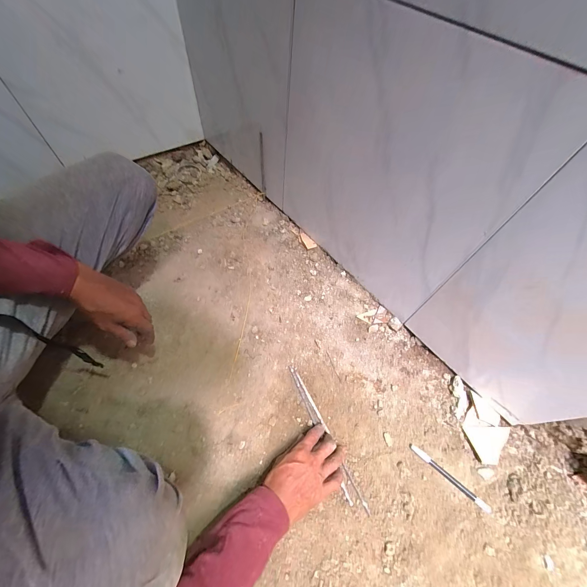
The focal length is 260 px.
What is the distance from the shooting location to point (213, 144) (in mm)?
1036

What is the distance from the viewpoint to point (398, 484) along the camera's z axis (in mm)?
482

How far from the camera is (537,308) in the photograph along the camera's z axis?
0.39m

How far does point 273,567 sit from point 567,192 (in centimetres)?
67.3

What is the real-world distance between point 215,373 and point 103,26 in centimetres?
94.4

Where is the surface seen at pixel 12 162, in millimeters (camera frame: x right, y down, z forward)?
(-792, -367, 753)

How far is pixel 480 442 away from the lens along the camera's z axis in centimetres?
52.5

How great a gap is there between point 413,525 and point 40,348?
69.7cm

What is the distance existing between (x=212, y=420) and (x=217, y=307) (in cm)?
26.2

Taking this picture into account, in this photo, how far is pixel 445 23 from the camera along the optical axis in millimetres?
309

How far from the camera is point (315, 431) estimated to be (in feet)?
1.60

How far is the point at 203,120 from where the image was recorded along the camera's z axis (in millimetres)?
998

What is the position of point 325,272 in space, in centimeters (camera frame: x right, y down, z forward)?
(9.2, -5.9, 75.7)

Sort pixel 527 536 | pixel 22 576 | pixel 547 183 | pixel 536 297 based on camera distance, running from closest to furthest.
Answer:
pixel 22 576, pixel 547 183, pixel 536 297, pixel 527 536

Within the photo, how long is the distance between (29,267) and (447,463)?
765 mm

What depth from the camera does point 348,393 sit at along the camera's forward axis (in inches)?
22.20

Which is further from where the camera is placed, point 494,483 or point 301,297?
point 301,297

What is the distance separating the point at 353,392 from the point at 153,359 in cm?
44.8

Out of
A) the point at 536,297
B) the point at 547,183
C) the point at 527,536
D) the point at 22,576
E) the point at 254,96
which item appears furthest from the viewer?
the point at 254,96

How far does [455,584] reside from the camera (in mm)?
397

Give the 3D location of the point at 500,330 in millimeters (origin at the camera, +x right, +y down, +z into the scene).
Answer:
(374, 67, 464)

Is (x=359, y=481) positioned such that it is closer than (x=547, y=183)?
No

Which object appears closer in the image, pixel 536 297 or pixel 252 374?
pixel 536 297
